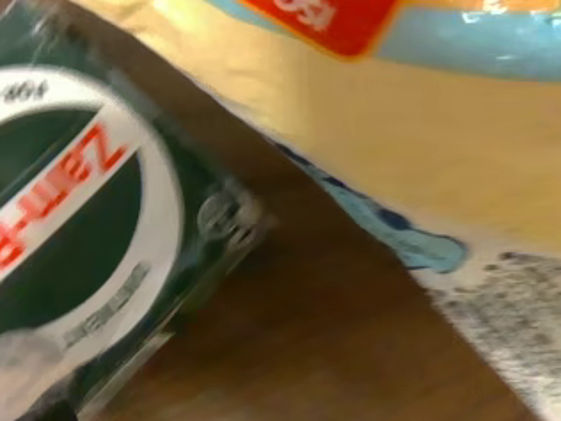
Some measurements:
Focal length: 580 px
true distance the point at <189, 306> to the point at <102, 214> = 2.5 cm
lens-to-point at <444, 400> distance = 12.7 cm
depth reading for the point at <171, 317> = 11.7 cm
viewer distance to the point at <0, 237> = 11.2 cm
distance from camera to the point at <187, 146> = 12.0 cm
lens-to-point at <251, 397> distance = 13.0 cm
the point at <189, 306> observed depth = 11.9 cm
